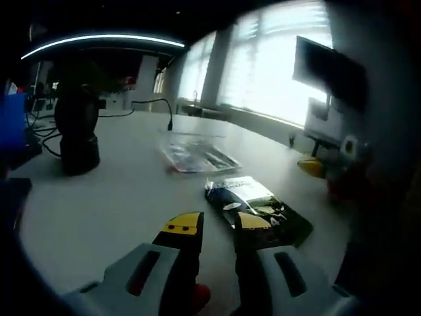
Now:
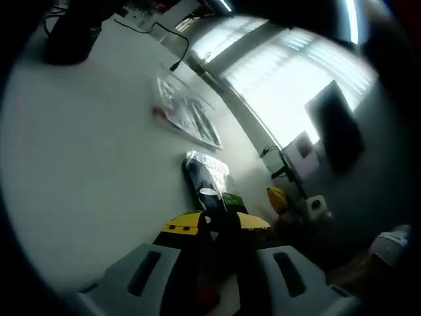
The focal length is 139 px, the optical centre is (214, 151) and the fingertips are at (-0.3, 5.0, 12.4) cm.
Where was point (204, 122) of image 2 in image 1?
[216, 154]
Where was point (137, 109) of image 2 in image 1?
[154, 176]
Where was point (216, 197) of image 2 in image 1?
[242, 207]
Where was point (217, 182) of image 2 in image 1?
[240, 194]
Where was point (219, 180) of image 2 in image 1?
[242, 192]
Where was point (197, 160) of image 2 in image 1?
[216, 187]
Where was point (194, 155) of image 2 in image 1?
[213, 185]
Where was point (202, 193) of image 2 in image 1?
[226, 209]
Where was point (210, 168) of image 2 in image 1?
[230, 187]
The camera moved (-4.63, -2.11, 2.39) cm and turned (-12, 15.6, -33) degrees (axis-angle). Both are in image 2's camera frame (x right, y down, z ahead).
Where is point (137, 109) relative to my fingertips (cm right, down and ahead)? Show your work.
In image 1: (154, 176)
Lens distortion: too large to triangulate
Depth by eye: about 15.0 cm
Right of the camera: about -9.7 cm
Down from the camera: about -5.3 cm
Offset = (right, down, depth) - fingertips = (-9.7, -5.3, 15.0) - (-0.3, 5.0, 12.4) = (-9.4, -10.3, 2.6) cm
Between the fingers? no
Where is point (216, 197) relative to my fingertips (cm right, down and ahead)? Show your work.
In image 1: (242, 207)
Lens distortion: small
Corrected for the turn = (242, 207) rotated by (12, -15.6, 33) degrees = (180, 172)
Parallax in x = 180 - 216 = -36 px
Pixels from centre = 180 - 214 = -34 px
Depth = (focal length * move right - pixels from centre * move ahead) / parallax = (139 * (-4.63) - (-34) * 2.39) / (-36) = (-643.57 - (-81.26)) / (-36) = -562.31 / (-36) = 15.6 cm
Right of the camera: about 0.2 cm
Down from the camera: about 5.4 cm
Offset = (right, down, depth) - fingertips = (0.2, 5.4, 15.6) - (-0.3, 5.0, 12.4) = (0.5, 0.4, 3.2) cm
Between the fingers? no
